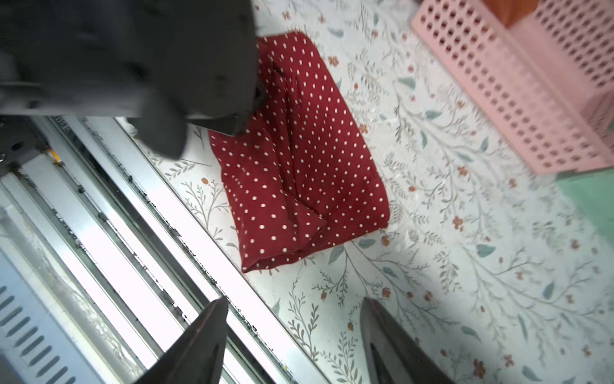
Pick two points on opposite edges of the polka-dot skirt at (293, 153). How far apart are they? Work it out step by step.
True size ≈ 27.0 cm
Edges: (263, 37), (319, 250)
Apparent size = sqrt((319 - 263)^2 + (250 - 37)^2) = 220 px
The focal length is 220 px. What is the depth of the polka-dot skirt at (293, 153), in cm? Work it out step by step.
Distance = focal length * true size / apparent size = 220 * 27.0 / 220 = 27.0 cm
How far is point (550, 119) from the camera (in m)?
0.299
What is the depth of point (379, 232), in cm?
28.2
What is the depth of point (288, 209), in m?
0.215
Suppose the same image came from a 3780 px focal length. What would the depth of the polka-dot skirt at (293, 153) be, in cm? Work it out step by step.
Distance = focal length * true size / apparent size = 3780 * 27.0 / 220 = 463.9 cm
